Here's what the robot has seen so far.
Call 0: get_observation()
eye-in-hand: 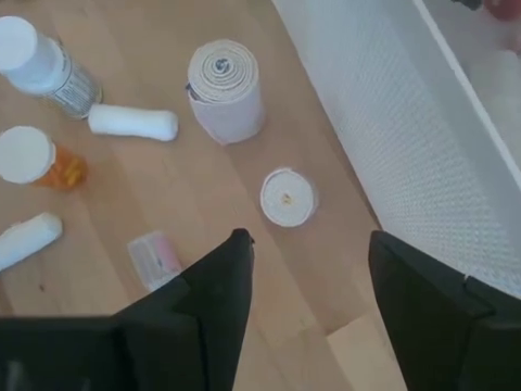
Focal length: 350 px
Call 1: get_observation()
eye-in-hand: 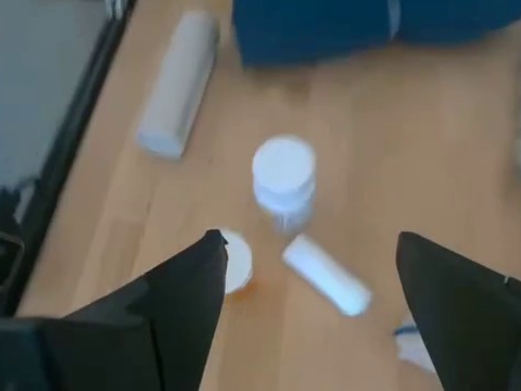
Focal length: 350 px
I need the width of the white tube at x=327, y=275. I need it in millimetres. 28 millimetres
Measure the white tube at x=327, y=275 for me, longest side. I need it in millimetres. 81 millimetres
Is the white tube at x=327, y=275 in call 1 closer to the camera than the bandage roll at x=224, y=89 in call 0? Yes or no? No
